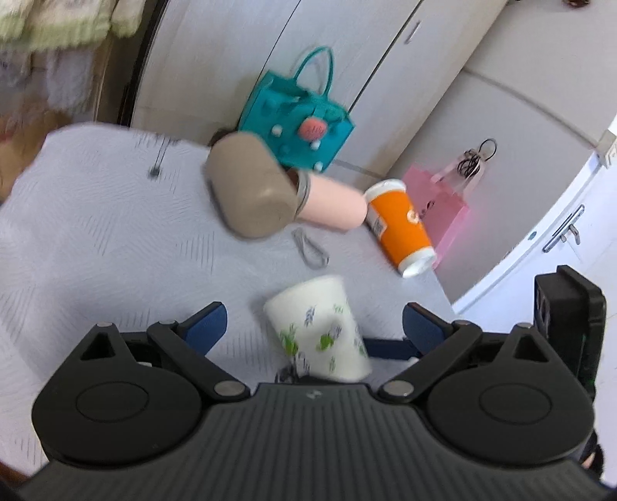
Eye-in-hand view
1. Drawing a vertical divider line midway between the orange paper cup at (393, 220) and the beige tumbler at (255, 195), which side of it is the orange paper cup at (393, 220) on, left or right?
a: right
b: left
a
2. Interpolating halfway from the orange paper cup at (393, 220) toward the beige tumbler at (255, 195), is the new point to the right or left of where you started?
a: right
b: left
b
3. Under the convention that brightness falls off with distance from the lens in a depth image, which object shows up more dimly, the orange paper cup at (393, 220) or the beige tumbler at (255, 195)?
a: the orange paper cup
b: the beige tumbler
a
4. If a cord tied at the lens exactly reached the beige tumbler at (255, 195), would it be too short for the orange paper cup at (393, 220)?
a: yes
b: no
a
